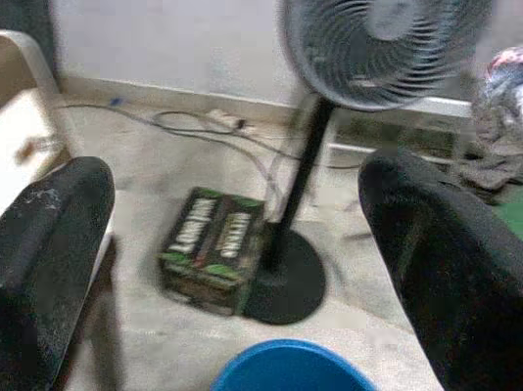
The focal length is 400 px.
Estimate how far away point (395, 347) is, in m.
0.86
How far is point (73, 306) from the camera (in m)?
0.08
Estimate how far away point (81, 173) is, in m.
0.08
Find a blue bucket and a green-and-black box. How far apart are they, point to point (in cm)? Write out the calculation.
Blue bucket: pixel (259, 366), depth ≈ 60.8 cm
Green-and-black box: pixel (211, 253), depth ≈ 82.3 cm
Offset across the image ≈ 14.2 cm
Depth offset = 82.3 − 60.8 = 21.5 cm
Total distance = √(offset across the image² + depth offset²) = √(14.2² + 21.5²) = 25.8 cm
